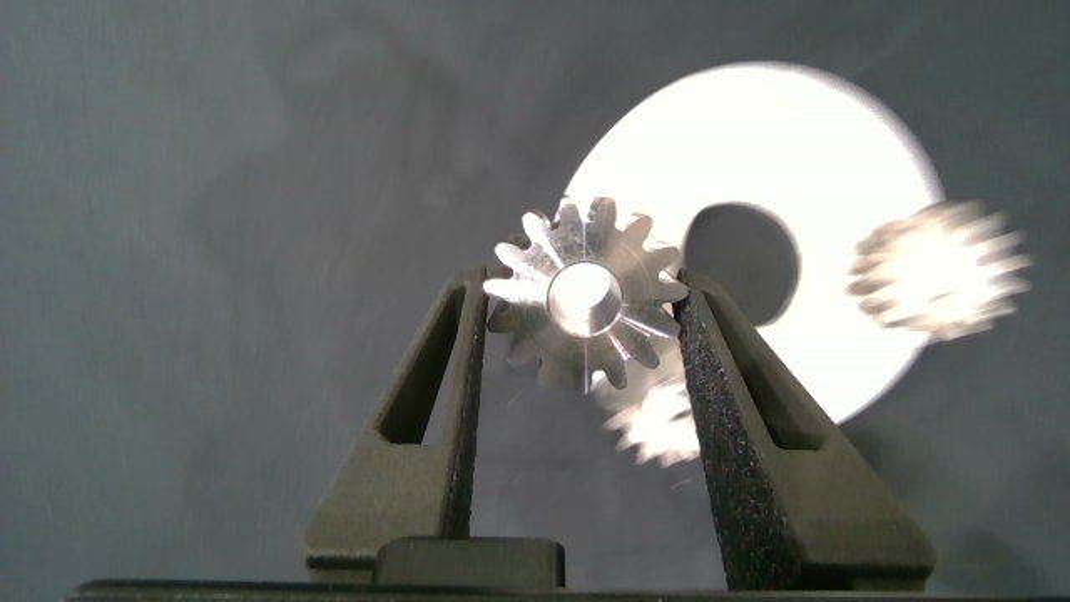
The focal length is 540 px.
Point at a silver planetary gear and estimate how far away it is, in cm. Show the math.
Pixel: (589, 290)
Edge pixels: (574, 204), (595, 372)
Size in the image = √((595 − 574)² + (372 − 204)²) = 169 px
Physical size ≈ 3.5 cm
Depth = focal length × physical size ÷ size in the image = 540 × 3.5 ÷ 169 = 11.2 cm
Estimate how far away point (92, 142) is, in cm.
21.6
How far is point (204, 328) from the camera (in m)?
0.22
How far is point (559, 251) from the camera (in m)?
0.11
